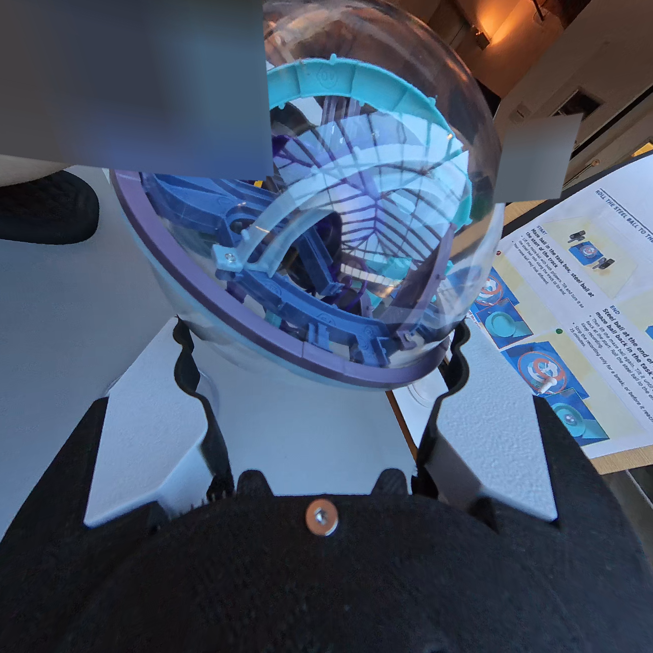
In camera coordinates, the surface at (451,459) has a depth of 6.4 cm.
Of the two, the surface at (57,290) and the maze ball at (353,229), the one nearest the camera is the maze ball at (353,229).
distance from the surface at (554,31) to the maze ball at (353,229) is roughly 786.0 cm
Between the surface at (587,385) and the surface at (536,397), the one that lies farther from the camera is the surface at (587,385).
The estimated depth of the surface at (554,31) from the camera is 470.0 cm.
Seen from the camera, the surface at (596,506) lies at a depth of 5.5 cm.
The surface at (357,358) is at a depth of 9.0 cm.
